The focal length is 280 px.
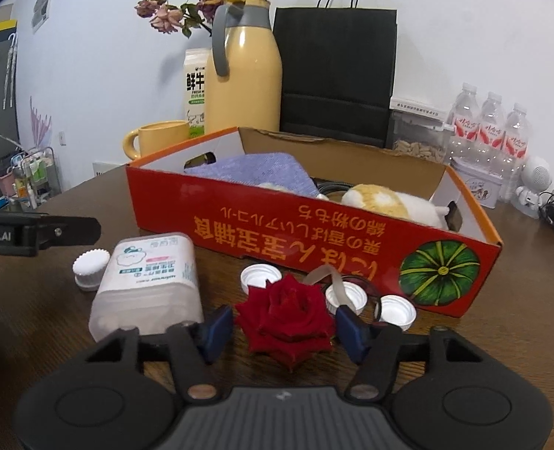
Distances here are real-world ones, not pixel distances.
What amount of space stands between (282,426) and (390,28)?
1.790 ft

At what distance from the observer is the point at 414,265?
0.171m

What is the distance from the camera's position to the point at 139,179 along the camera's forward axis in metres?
0.236

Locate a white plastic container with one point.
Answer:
(147, 282)

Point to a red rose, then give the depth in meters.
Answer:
[284, 319], 0.126 meters

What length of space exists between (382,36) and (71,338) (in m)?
0.586

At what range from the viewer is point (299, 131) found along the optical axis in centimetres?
54.0

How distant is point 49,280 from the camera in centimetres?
19.0

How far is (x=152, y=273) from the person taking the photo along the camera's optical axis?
14.6cm

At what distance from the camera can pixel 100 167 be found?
3.554 ft

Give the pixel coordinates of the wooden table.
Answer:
(525,312)

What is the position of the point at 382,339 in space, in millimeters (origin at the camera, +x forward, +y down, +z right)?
(79, 37, 34)

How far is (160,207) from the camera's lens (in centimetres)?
24.3

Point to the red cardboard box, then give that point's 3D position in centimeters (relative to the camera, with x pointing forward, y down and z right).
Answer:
[284, 234], at (20.1, 0.7, 0.6)

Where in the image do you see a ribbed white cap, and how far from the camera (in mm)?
(89, 267), 186 mm

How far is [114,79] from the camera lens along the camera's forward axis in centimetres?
83.2

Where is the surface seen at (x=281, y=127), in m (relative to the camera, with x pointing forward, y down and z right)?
(0.552, -0.205, 0.009)

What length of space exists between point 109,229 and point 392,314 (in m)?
0.295

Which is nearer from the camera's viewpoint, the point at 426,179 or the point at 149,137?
the point at 426,179

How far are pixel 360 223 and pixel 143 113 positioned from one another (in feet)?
3.100

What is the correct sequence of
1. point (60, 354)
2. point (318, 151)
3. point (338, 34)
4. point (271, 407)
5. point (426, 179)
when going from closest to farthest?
1. point (271, 407)
2. point (60, 354)
3. point (426, 179)
4. point (318, 151)
5. point (338, 34)

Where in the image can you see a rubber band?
(326, 272)

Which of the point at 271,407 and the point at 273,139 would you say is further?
the point at 273,139
